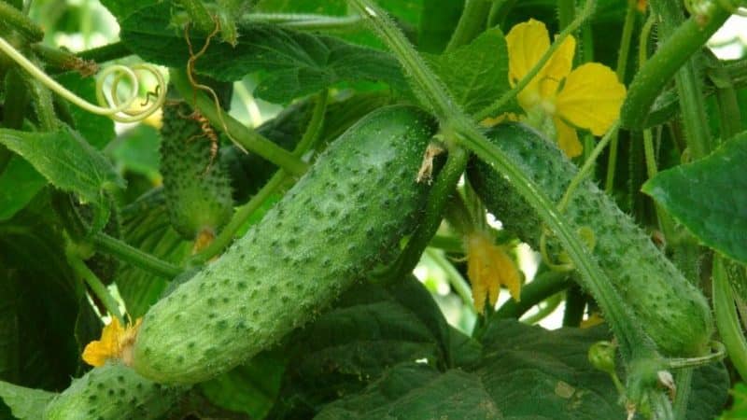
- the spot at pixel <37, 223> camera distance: 63.6 cm
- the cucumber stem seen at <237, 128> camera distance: 61.3 cm
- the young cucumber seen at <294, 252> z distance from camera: 51.3 cm
